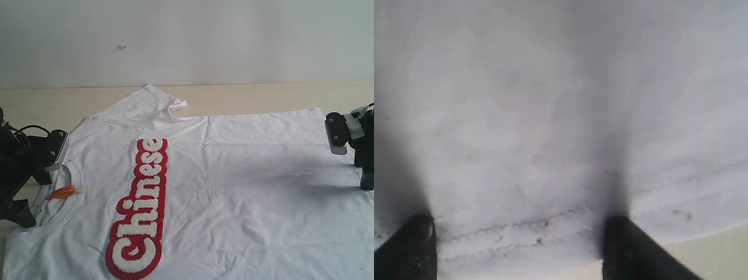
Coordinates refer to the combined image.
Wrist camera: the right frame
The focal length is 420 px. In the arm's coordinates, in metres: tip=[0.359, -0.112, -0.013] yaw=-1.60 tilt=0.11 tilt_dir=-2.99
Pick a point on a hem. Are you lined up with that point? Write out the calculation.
Hem: pixel (503, 241)
Going straight down, the gripper lands at: (517, 242)
Gap right in the picture ≈ -0.004 m
Gap up in the picture ≈ 0.001 m
Picture right, in the arm's axes = (cos(yaw), sin(yaw)) = (cos(-1.60), sin(-1.60)) = (-0.029, -1.000)
Picture up, in the arm's axes = (-sin(yaw), cos(yaw)) = (1.000, -0.029)
Move = gap right · picture right + gap up · picture up = -0.004 · (-0.029, -1.000) + 0.001 · (1.000, -0.029) = (0.001, 0.004) m
Target = tip + move = (0.359, -0.112) + (0.001, 0.004) = (0.360, -0.108) m
Length of the move = √(0.001² + 0.004²) = 0.004 m
Lined up (within 0.02 m)? 0.004 < 0.02, so yes
